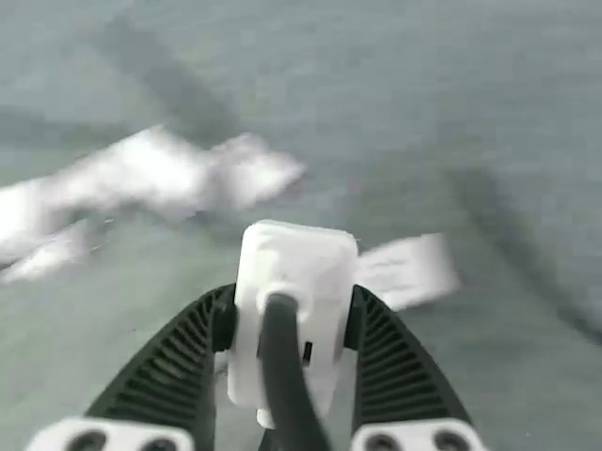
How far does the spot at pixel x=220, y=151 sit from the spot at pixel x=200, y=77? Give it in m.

~0.051 m

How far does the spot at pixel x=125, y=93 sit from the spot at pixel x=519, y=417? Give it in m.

~0.281 m

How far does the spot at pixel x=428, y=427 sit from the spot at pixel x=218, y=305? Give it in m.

~0.061 m

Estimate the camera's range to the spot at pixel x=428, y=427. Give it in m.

Somewhere near 0.075 m.

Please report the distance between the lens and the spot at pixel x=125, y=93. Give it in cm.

Somewhere near 26.3 cm.

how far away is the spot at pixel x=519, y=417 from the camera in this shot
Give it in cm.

Its depth is about 20.1 cm.

